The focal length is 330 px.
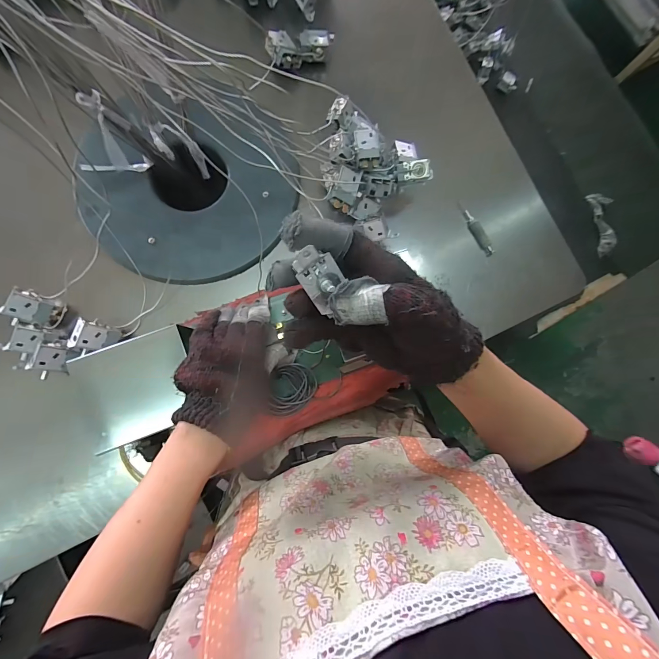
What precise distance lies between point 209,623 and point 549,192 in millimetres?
1111

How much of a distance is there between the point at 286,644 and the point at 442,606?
0.09 m

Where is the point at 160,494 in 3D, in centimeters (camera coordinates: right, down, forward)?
(-15.3, 14.9, 30.1)

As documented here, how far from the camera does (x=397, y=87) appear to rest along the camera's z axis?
1.713 ft

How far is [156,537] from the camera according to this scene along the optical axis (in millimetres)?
289

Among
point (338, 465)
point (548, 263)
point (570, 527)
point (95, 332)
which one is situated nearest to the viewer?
point (570, 527)

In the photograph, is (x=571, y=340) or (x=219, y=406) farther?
(x=571, y=340)

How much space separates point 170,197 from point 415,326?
44.7 centimetres

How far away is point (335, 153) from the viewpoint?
452mm

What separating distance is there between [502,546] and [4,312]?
57.2cm

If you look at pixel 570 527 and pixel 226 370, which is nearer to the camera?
pixel 570 527

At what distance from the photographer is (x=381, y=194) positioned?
0.45 m

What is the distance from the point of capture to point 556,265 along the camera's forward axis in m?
0.52

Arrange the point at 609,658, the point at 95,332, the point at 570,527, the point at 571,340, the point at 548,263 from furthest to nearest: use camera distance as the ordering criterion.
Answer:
the point at 571,340
the point at 548,263
the point at 95,332
the point at 570,527
the point at 609,658

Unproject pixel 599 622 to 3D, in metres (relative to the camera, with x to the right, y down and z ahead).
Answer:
(0.133, 0.144, 0.163)

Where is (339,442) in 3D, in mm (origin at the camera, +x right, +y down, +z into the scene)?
(11, 132, 386)

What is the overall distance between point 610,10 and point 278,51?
1.84 meters

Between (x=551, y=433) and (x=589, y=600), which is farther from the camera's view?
(x=551, y=433)

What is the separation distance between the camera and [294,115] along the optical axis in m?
0.54

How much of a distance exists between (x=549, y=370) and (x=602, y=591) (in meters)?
1.41

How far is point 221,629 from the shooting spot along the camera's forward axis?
0.19 metres

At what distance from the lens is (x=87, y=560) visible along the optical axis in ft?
0.95

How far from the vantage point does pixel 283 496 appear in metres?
0.32
